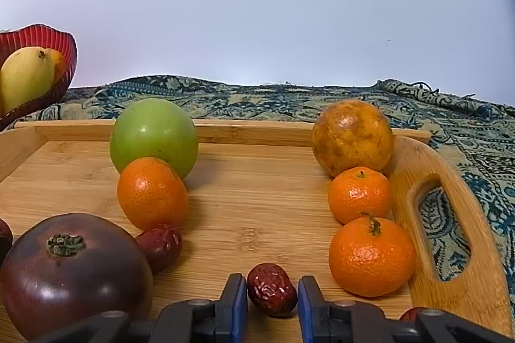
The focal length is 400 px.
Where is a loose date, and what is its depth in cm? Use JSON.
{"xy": [161, 245], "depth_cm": 19.1}
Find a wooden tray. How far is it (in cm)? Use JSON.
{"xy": [256, 221], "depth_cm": 23.3}
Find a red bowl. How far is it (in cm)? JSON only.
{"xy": [60, 42], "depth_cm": 50.3}
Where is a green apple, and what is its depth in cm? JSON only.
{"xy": [154, 138], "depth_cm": 23.1}
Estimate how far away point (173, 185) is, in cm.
20.9
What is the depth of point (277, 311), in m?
0.165
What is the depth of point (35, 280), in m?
0.128
